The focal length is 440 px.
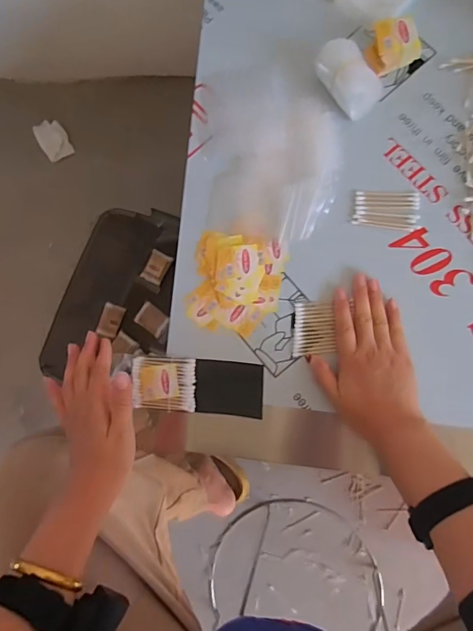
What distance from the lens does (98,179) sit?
1161 millimetres

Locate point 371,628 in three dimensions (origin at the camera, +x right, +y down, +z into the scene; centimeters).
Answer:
(27.4, 63.5, 87.7)

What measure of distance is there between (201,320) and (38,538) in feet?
0.880

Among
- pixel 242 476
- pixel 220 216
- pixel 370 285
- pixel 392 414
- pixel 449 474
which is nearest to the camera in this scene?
pixel 449 474

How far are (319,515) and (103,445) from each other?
66.0 cm

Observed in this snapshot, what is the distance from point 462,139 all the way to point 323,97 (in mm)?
170

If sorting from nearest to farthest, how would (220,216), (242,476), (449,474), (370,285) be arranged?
(449,474) → (370,285) → (220,216) → (242,476)

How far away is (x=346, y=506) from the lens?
907 millimetres

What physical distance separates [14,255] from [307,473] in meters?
1.032

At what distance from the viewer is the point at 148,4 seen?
1159mm

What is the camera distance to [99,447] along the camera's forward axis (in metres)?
0.405

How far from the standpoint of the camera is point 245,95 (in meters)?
0.555

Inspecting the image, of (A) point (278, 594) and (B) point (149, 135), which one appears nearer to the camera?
(A) point (278, 594)

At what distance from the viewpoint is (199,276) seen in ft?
1.753

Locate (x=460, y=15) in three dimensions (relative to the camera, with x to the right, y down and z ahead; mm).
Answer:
(271, -362, 516)

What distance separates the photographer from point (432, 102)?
51.2 centimetres

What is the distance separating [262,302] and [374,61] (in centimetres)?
32.1

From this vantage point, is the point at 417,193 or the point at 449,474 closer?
the point at 449,474

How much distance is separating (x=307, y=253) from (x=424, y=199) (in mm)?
149

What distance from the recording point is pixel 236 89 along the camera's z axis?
1.835 ft

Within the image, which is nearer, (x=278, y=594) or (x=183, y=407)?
(x=183, y=407)

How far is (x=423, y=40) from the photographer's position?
518 millimetres

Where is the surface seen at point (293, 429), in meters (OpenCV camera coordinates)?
(0.125, 0.247, 0.943)
